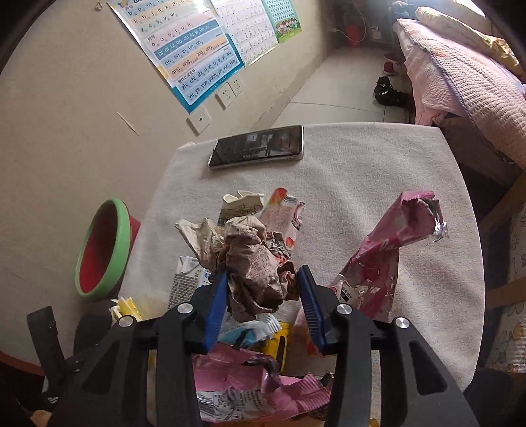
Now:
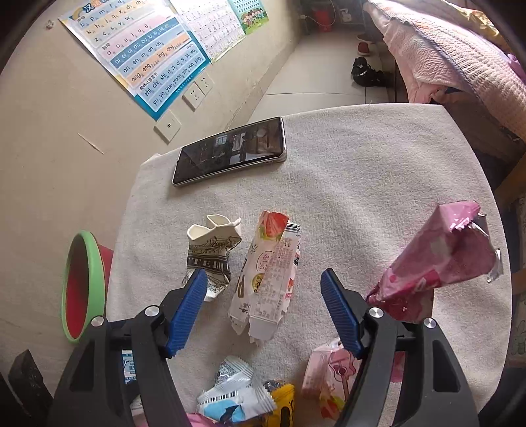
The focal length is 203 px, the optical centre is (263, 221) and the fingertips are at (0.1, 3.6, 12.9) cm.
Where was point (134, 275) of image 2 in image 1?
[161, 236]
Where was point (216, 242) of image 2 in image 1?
[243, 209]
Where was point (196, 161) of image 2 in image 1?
[230, 151]
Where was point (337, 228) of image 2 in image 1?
[334, 210]
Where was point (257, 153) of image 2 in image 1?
[280, 151]
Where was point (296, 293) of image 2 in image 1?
[298, 253]
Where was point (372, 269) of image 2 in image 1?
[356, 242]
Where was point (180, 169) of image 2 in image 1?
[215, 156]
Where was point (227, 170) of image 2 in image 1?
[254, 161]
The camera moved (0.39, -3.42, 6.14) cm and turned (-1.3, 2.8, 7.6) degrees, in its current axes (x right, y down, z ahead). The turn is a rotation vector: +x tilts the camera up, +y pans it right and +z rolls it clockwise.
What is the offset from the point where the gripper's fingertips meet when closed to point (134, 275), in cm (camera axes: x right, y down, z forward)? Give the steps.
Match in image 1: (161, 236)
Lens distortion: too large to triangulate
Depth by eye ≈ 23.5 cm
Right of the camera ≈ -18.1 cm
Down from the camera ≈ 7.5 cm
From the fingertips = (right, down, depth) - fingertips = (-18.1, 7.5, 23.5) - (0.1, 3.6, 12.9) = (-18.2, 3.9, 10.6) cm
Between the fingers? no
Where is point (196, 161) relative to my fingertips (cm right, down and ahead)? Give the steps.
Match in image 1: (230, 151)
Lens distortion: too large to triangulate
Depth by eye ≈ 25.7 cm
Right of the camera ≈ -9.1 cm
Down from the camera ≈ -8.2 cm
From the fingertips = (right, down, depth) - fingertips = (-9.1, -8.2, 25.7) - (0.1, 3.6, 12.9) = (-9.2, -11.8, 12.8) cm
Between the fingers? no
